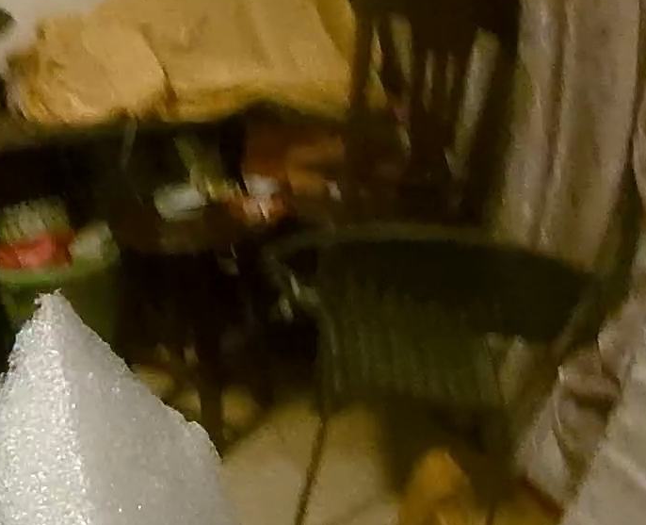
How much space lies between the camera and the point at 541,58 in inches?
35.38

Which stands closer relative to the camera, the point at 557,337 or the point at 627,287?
the point at 557,337

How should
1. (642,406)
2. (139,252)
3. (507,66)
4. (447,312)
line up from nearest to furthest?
(642,406) → (447,312) → (139,252) → (507,66)

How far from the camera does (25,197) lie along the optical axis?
1192mm

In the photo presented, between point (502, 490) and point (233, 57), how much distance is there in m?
1.077

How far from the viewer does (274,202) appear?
1084mm

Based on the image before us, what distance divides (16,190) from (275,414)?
2.521 ft

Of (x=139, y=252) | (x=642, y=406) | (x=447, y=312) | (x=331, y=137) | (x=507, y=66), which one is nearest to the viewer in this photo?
(x=642, y=406)

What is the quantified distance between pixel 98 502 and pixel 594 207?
96.9cm

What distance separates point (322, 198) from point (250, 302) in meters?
0.270

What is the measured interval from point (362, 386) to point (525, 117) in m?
0.555

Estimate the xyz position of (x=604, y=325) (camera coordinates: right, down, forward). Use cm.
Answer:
(50.3, 7.6, 94.3)

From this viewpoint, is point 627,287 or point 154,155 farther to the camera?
point 154,155

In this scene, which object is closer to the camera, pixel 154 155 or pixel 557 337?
pixel 557 337

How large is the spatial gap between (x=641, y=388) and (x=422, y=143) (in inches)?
25.23

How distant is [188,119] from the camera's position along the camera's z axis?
47.08 inches

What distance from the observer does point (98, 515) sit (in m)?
0.083

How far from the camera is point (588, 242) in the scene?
92.4 cm

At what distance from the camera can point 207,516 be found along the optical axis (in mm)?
102

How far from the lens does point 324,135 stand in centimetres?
122.0

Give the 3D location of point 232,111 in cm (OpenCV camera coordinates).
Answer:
(-17.4, -32.2, 119.3)

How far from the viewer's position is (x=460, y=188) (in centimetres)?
118.4

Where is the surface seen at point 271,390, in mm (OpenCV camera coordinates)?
(-114, 285, 1272)
